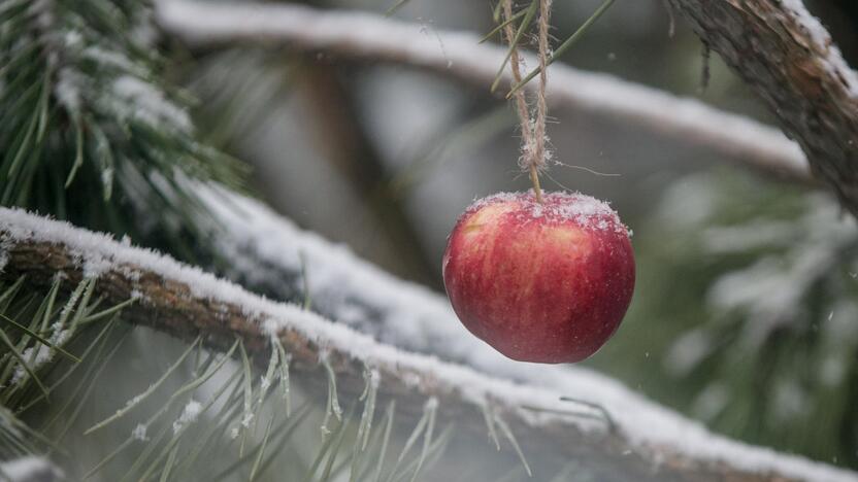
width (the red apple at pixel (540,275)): 73mm
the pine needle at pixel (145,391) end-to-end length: 57mm
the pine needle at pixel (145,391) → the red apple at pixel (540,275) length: 164mm
